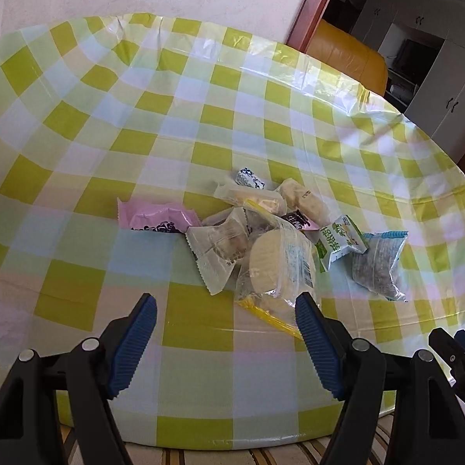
(1) To grab the pink packet @ (155, 221), should the gripper move toward the left or right side of the image?
Solution: left
(2) To push the green-and-white packet @ (340, 241) off the farther of the photo's left and right edges, which side of it do I poke, right or left?
Solution: right
(3) Which direction should a lid resting on the green-and-white packet @ (340, 241) be shifted in the image to cover the pink packet @ (155, 221) instead, left or right?
Solution: left
